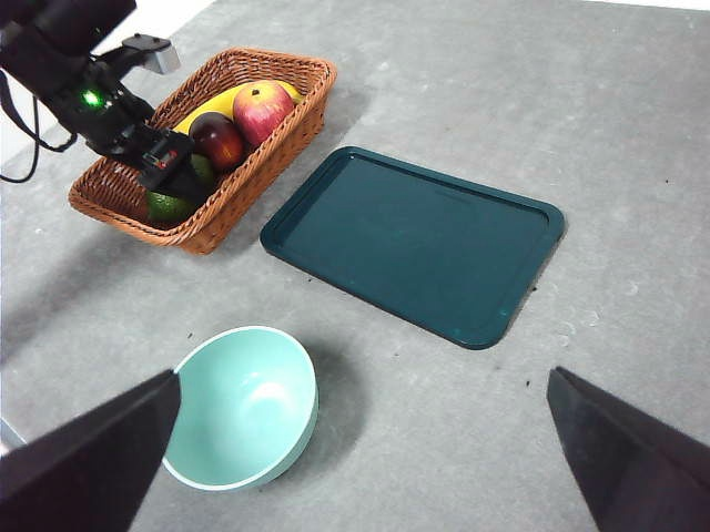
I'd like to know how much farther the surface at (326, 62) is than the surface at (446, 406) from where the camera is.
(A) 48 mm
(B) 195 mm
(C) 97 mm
B
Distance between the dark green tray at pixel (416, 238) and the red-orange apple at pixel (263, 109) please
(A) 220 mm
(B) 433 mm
A
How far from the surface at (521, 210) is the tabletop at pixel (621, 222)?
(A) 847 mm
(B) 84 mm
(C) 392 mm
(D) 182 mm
B
